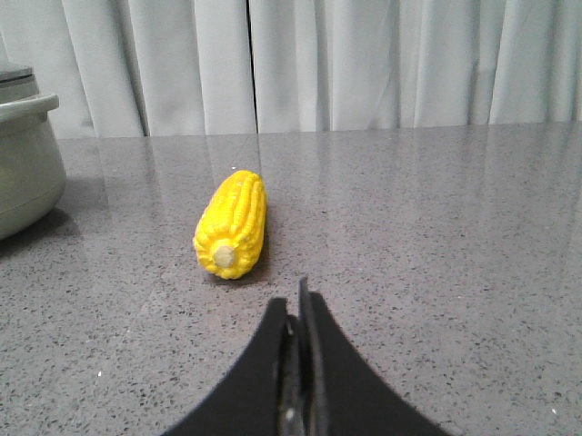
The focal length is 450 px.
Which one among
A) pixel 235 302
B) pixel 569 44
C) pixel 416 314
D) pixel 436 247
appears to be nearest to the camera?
pixel 416 314

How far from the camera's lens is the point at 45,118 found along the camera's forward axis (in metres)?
0.399

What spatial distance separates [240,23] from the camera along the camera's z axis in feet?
2.316

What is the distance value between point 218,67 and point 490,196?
477 millimetres

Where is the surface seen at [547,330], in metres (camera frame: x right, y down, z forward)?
(0.149, 0.071, 0.260)

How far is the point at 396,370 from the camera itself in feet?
0.776

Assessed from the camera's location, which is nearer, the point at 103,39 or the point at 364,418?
the point at 364,418

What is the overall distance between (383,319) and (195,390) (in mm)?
118

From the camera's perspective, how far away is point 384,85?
2.424ft

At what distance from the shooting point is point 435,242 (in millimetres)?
368

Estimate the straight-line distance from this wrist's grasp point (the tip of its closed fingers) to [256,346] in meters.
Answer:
0.031

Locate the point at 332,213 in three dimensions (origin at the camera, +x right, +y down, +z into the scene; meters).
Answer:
(0.043, 0.005, 0.436)

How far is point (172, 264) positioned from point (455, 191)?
0.299m

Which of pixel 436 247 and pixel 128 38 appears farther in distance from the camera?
pixel 128 38

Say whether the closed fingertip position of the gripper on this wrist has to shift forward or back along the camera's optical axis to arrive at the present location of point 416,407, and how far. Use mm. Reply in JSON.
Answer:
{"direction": "forward", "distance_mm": 97}

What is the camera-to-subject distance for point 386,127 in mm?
766

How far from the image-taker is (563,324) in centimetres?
26.3

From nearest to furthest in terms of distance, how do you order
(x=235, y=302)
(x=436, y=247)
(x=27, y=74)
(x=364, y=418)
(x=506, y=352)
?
(x=364, y=418) → (x=506, y=352) → (x=235, y=302) → (x=436, y=247) → (x=27, y=74)

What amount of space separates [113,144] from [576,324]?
2.228 feet

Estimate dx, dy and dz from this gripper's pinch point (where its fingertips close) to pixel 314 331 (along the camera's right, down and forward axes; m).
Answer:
(0.002, -0.006, -0.024)

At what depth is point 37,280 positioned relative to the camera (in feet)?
1.126

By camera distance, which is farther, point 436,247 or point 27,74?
point 27,74

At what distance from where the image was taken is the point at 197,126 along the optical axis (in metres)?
0.789

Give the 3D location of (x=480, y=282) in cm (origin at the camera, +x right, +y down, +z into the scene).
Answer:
(13.2, 5.2, 30.9)

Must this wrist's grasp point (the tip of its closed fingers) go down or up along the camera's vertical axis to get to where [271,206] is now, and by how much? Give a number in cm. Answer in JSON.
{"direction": "up", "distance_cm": 3.3}

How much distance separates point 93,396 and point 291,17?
625mm
